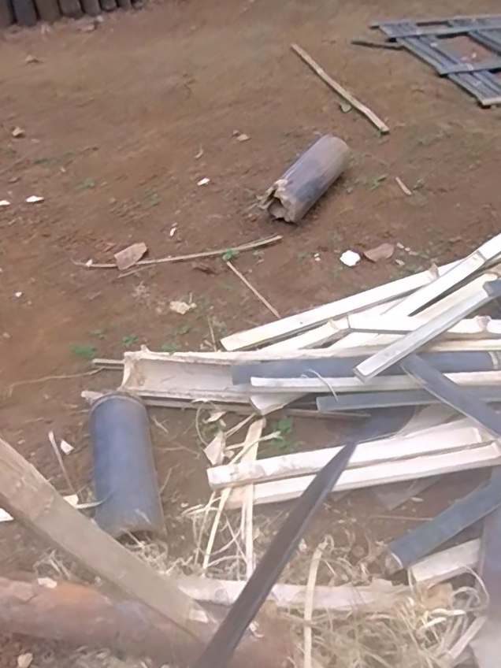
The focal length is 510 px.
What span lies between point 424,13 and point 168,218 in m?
1.937

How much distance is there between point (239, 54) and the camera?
2.039 metres

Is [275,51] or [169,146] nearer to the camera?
[169,146]

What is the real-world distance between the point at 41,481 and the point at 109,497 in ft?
1.391

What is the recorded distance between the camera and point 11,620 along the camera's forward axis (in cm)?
60.7

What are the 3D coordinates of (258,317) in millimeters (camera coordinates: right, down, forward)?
(17, -35, 1063)

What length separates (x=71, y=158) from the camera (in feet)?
4.865

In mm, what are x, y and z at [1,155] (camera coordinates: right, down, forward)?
(-718, -515, 1478)

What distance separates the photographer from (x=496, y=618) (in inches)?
24.42

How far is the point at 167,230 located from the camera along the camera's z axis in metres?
1.258

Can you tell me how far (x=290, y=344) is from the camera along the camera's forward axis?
38.57 inches

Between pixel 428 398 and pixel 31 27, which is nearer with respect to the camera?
pixel 428 398

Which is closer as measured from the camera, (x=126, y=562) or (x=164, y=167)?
(x=126, y=562)

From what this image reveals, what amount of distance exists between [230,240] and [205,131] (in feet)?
1.750

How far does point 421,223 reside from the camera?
1299 mm

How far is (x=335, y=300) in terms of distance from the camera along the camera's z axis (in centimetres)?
110.4

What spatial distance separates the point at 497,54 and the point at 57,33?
1.800 meters

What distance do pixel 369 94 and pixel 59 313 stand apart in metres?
1.350

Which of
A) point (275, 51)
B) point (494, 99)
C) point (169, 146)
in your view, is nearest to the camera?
point (169, 146)

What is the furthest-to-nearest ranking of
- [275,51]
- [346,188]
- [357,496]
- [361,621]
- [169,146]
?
[275,51], [169,146], [346,188], [357,496], [361,621]

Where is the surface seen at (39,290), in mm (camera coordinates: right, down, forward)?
(-456, -95, 1107)

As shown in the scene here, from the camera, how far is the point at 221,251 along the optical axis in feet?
3.952

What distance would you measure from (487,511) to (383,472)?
144 mm
